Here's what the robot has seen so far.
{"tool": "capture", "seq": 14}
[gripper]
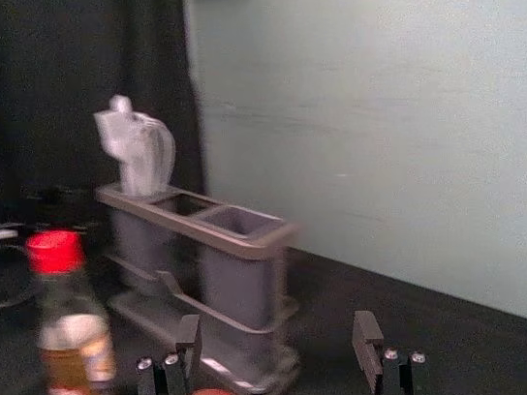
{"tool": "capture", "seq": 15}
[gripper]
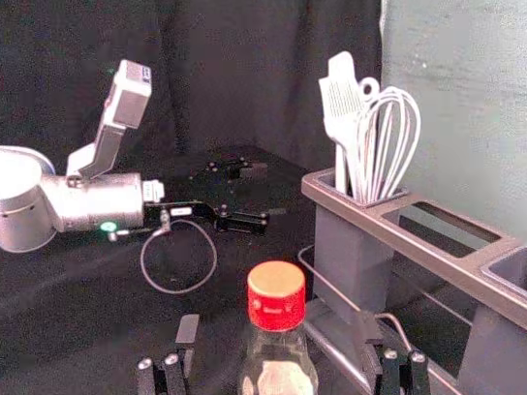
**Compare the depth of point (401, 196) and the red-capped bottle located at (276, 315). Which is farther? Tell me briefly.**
Looks like point (401, 196).

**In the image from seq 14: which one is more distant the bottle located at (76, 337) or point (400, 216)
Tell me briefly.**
Point (400, 216), by depth.

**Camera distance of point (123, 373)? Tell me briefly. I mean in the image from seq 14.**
Maybe 38.2 cm.

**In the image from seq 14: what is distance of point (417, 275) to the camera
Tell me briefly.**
About 85.4 cm from the camera.

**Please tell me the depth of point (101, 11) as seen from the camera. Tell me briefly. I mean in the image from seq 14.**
Roughly 85.7 cm.

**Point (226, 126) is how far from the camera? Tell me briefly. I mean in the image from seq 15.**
Roughly 88.0 cm from the viewpoint.

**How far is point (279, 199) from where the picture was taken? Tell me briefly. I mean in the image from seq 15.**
Somewhere near 65.5 cm.

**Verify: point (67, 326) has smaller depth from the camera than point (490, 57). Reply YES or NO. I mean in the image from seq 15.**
YES.

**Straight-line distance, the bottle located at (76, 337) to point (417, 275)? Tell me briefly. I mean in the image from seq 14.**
Approximately 74.2 cm.

